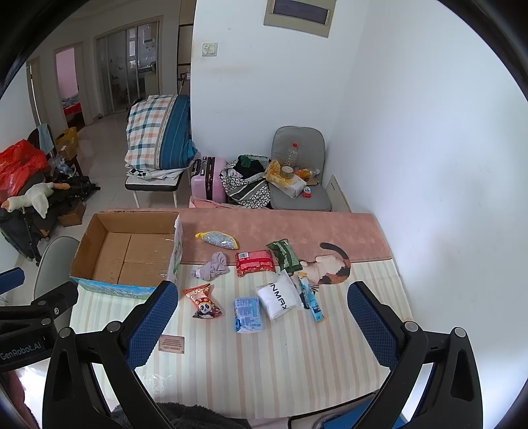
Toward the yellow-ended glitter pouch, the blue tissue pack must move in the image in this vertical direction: up.
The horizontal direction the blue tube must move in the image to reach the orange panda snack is left.
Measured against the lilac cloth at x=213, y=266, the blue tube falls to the right in the image.
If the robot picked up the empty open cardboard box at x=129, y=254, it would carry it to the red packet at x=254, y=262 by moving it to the right in the frame.
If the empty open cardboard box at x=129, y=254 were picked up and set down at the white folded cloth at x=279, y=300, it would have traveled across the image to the right.
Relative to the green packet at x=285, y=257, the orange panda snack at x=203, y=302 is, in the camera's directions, 22.5 cm to the left, 10.3 cm down and 12.1 cm back.
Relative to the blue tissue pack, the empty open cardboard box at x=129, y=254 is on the left in the image.
